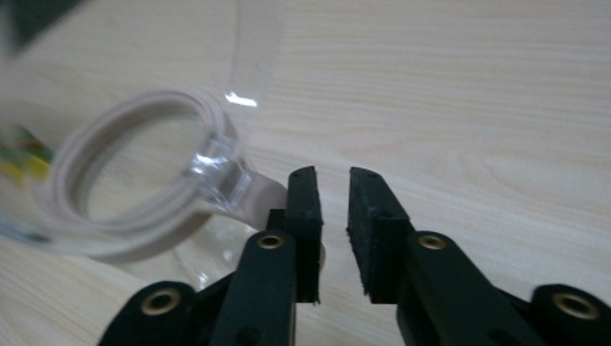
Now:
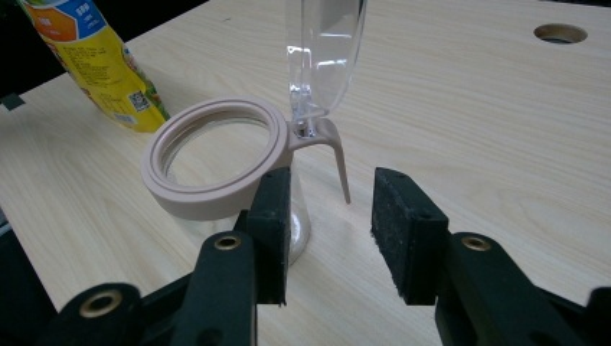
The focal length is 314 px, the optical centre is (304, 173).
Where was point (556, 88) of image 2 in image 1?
[488, 22]
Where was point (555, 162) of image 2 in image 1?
[508, 105]
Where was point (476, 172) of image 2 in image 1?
[429, 139]
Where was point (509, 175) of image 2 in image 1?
[465, 133]
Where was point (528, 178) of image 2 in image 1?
[485, 131]
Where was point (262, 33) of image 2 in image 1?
[157, 30]
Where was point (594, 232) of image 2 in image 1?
[568, 177]
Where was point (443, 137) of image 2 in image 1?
[384, 107]
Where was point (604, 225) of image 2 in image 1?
[575, 166]
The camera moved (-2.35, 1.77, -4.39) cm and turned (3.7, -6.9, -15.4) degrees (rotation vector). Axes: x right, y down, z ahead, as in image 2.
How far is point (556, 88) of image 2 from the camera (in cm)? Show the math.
Match in image 1: (488, 22)
Lens distortion: small
Without the rotation = (488, 22) rotated by (-3.7, 6.9, 15.4) degrees = (571, 96)
Parallax in x = 571 - 556 = 15 px
Pixels from centre = 571 - 304 = 267 px
Depth = (focal length × move right - pixels from centre × move ahead) / parallax = (314 × (-2.35) - 267 × (-4.39)) / 15 = (-737.9 - (-1172.13)) / 15 = 434.23 / 15 = 28.9 cm
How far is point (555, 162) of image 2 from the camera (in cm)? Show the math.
Match in image 1: (508, 105)
Lens distortion: small
Without the rotation = (508, 105) rotated by (-3.7, 6.9, 15.4) degrees = (574, 187)
Parallax in y = 187 - 162 = 25 px
Pixels from centre = 187 - 173 = 14 px
Depth = (focal length × move down - pixels from centre × move ahead) / parallax = (314 × 1.77 - 14 × (-4.39)) / 25 = (555.78 - (-61.46)) / 25 = 617.24 / 25 = 24.7 cm
